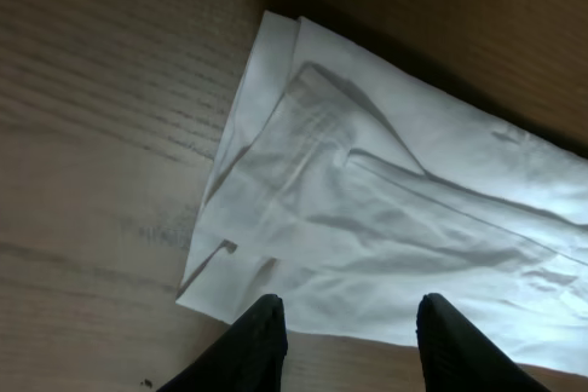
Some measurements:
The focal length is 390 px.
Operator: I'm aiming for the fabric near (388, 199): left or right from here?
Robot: Pretty sure it's right.
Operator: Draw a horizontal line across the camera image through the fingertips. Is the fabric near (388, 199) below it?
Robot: No.
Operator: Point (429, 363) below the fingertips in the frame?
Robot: Yes.
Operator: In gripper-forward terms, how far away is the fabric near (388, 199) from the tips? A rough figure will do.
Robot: 88 mm ahead.
